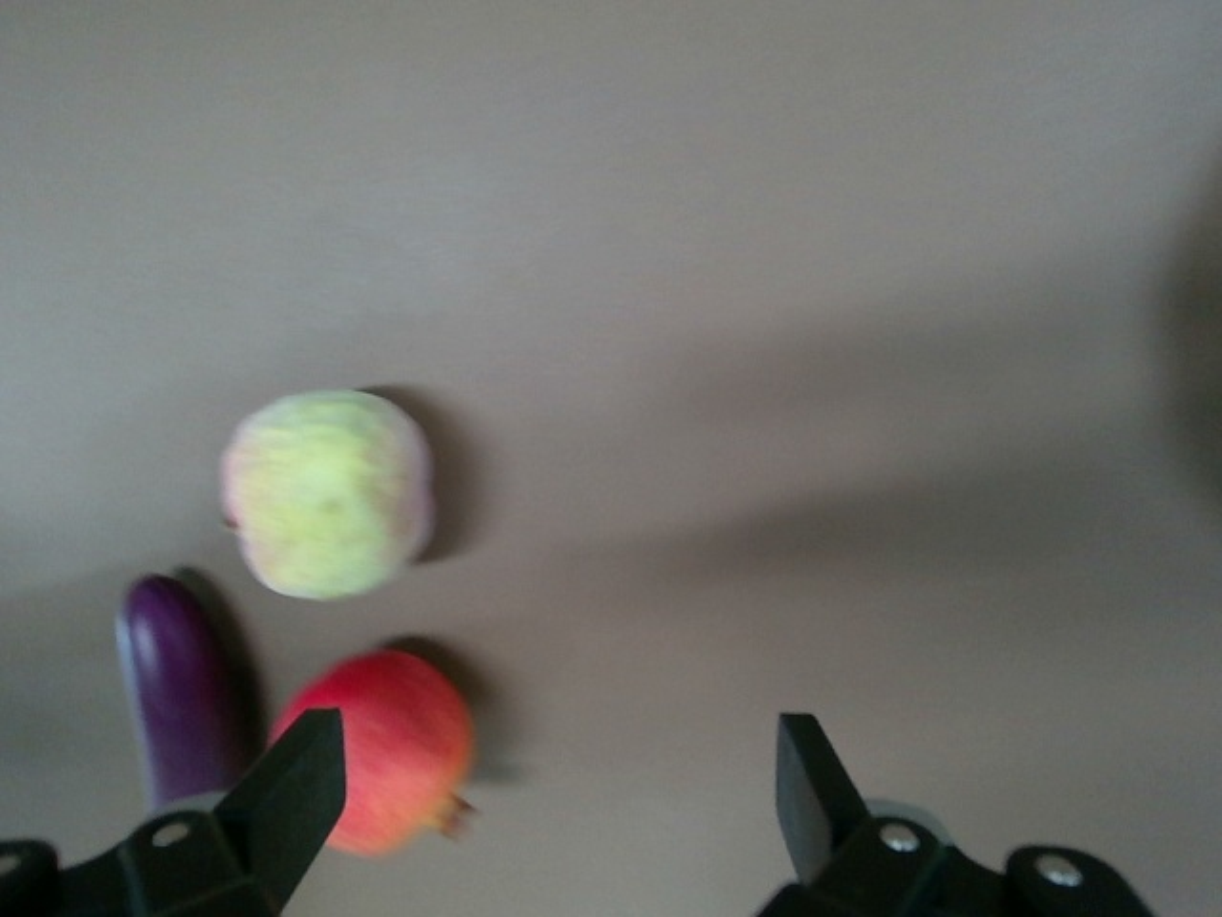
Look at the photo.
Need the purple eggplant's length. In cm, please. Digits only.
10.1
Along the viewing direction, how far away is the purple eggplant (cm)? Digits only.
32.3
